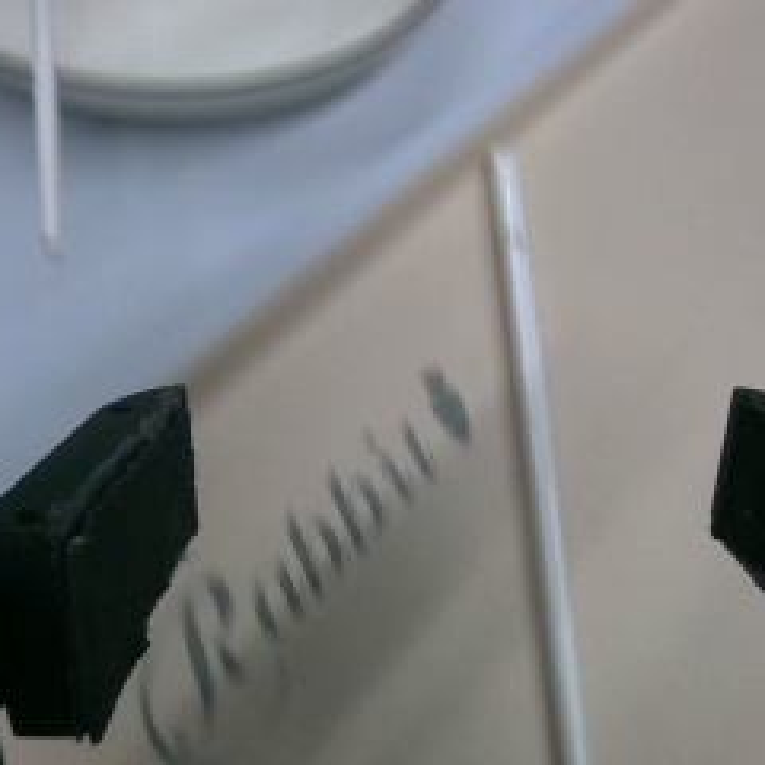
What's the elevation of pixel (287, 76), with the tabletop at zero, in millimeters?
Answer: 27mm
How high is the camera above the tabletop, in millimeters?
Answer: 168mm
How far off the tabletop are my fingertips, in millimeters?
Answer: 62mm
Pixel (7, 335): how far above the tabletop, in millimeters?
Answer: 0mm
